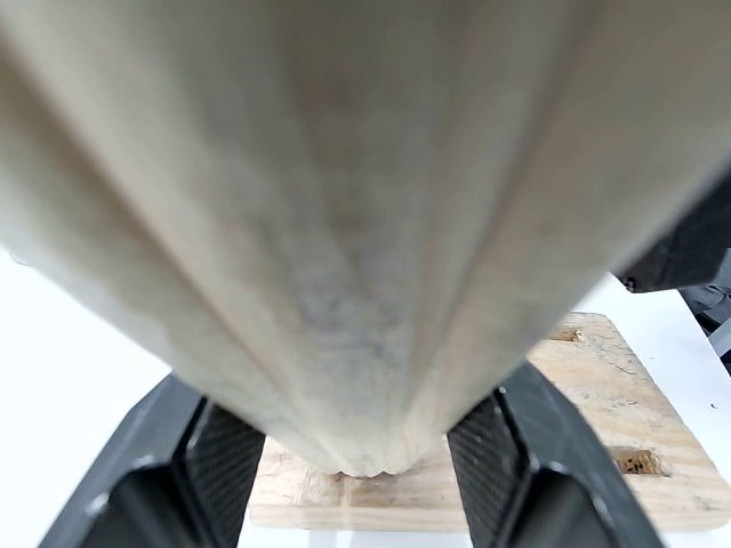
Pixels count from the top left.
Seen from the camera, which is farther off, the spot at pixel column 339, row 313 or the spot at pixel column 451, row 414? Tell me briefly. The spot at pixel column 451, row 414 lies farther out.
Seen from the camera, which is farther off, the spot at pixel column 676, row 451 or the spot at pixel column 233, row 409? Tell me briefly. The spot at pixel column 676, row 451 lies farther out.
Seen from the camera, which is farther off, the spot at pixel column 454, row 429 or the spot at pixel column 59, row 154? Tell me briefly. The spot at pixel column 454, row 429 lies farther out.
